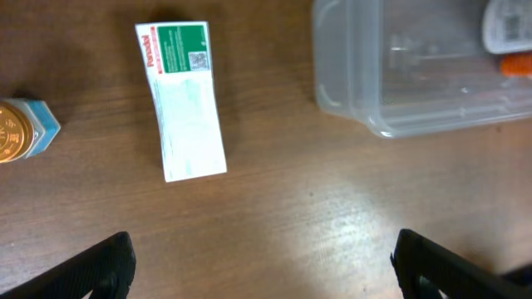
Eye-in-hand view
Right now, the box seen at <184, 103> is 5.7 in from the gripper tips.
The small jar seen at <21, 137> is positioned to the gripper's left.
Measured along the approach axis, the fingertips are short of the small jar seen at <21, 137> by 3.2 in.
